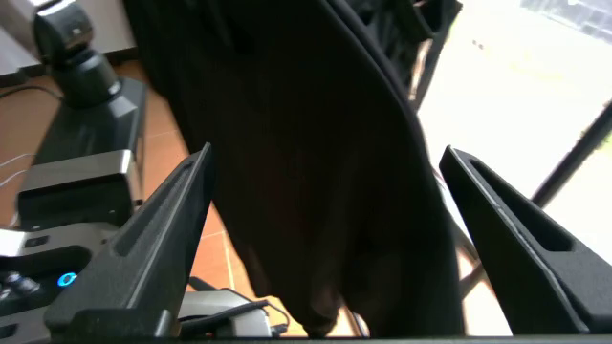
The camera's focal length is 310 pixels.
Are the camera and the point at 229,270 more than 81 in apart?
No.
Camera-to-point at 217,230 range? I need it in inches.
51.7 in.
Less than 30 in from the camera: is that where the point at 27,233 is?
Yes.
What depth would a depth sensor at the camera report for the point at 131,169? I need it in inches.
17.9 in.
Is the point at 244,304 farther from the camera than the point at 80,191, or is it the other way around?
The point at 244,304.
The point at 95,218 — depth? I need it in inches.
16.2 in.
